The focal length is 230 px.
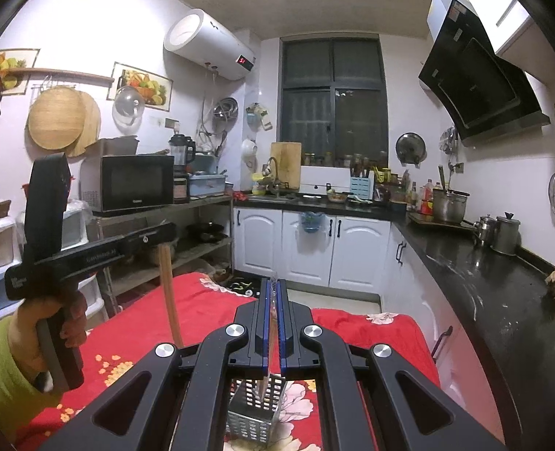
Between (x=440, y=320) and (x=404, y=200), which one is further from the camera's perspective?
(x=404, y=200)

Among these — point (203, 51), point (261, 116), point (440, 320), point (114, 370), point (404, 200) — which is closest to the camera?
point (114, 370)

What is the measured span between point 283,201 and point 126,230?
1.229 meters

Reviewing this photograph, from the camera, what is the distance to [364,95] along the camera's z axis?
1907 mm

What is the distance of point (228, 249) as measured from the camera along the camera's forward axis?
1.896m

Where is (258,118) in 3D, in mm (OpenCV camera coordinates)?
(-195, -1115, 2152)

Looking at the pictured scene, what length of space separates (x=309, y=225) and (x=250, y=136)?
1.168 m

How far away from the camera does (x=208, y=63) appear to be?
1.470m

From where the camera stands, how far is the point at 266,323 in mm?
84

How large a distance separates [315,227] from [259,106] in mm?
1398

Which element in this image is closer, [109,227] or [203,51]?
[109,227]

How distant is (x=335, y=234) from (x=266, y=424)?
4.904 ft

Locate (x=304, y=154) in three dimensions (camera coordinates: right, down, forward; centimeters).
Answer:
(27.2, -72.3, 221.2)

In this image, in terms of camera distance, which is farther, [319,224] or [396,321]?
[319,224]

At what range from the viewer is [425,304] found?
599mm

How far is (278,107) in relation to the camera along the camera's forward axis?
2.159 metres

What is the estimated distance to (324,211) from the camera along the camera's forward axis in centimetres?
160.9

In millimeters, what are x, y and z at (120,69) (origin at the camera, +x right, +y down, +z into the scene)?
(-1024, -1042, 929)

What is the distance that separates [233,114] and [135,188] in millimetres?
1358

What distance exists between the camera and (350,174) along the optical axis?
201.9 centimetres

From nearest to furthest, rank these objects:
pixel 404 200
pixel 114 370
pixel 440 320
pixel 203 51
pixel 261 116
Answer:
pixel 114 370
pixel 440 320
pixel 203 51
pixel 404 200
pixel 261 116

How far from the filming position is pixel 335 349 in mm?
65

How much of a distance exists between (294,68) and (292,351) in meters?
2.764
